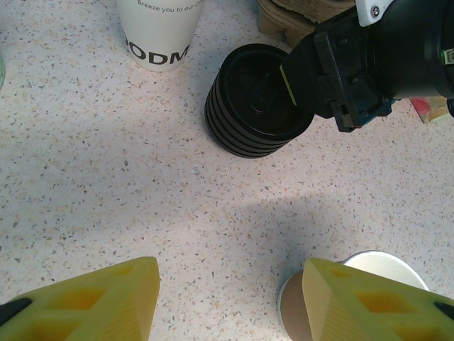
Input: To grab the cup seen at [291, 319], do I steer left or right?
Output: The answer is right.
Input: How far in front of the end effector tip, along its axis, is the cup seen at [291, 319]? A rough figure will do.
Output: Still 0.07 metres.
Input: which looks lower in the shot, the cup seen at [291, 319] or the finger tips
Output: In the shot, the cup seen at [291, 319] appears lower than the finger tips.
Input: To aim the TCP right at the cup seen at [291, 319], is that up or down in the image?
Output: Down.
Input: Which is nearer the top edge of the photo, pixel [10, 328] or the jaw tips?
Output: The jaw tips are closer to the top edge than pixel [10, 328].
